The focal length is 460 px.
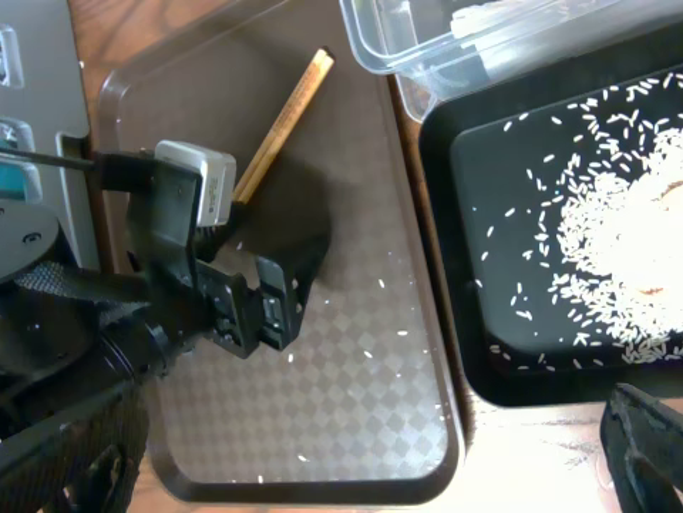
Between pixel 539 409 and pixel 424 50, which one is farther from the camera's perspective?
pixel 539 409

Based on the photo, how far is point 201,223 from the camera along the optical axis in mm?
261

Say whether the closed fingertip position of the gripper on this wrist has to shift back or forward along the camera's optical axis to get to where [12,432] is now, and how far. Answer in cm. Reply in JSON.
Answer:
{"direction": "forward", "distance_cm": 10.9}

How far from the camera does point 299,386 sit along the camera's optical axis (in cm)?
37.4

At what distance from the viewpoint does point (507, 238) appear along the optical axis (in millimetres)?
300

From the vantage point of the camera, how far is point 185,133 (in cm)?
42.7

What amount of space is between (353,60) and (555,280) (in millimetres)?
216

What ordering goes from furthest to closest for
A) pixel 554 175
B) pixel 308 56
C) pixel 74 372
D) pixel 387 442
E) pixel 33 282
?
pixel 308 56, pixel 387 442, pixel 554 175, pixel 74 372, pixel 33 282

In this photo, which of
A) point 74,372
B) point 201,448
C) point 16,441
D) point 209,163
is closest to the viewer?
point 16,441

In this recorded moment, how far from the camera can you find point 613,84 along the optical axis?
269 mm

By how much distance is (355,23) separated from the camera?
0.24 meters

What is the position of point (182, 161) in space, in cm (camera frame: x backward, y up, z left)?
(-25.6, 5.2, 8.6)

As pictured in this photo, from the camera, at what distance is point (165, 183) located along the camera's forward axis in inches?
10.23

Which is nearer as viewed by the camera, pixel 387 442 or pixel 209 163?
pixel 209 163

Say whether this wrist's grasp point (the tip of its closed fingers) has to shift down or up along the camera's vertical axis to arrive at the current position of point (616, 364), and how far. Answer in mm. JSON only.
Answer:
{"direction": "down", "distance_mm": 31}

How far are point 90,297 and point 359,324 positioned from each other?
0.19 metres

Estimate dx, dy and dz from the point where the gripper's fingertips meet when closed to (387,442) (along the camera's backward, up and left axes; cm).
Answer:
(-24.5, -10.3, -2.9)

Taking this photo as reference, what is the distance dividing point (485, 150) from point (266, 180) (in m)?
0.18

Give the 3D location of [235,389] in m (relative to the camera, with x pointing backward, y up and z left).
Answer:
(-0.404, -0.115, 0.091)

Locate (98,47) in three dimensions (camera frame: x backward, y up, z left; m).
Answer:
(-0.484, 0.214, 0.248)

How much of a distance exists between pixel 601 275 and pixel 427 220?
0.384 feet

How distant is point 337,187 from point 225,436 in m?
0.24

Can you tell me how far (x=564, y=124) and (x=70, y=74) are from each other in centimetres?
47.5

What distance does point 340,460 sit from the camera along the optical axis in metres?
0.36

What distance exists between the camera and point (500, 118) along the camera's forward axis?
0.982 ft

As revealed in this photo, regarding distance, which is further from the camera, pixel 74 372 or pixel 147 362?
pixel 147 362

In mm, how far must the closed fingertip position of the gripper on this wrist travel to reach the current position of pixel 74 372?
186
